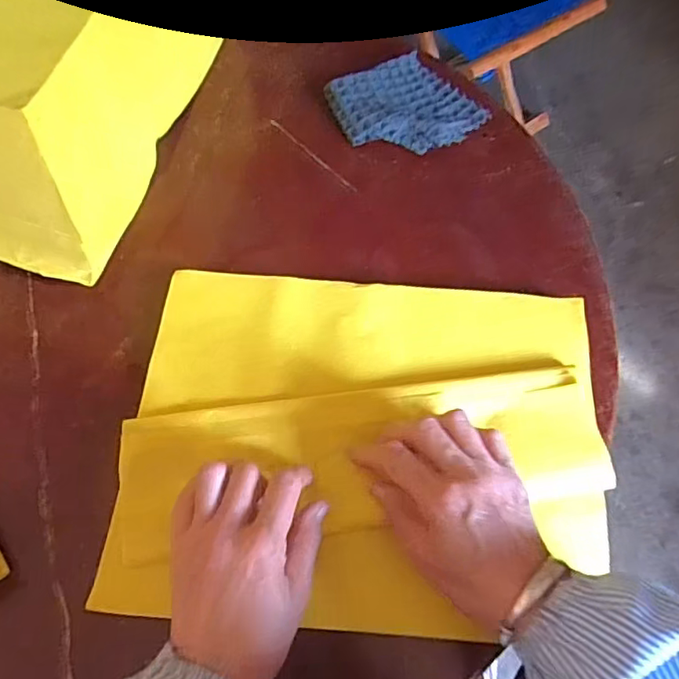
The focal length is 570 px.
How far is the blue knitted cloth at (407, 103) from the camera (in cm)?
57.8
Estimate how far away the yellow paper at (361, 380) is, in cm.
43.1
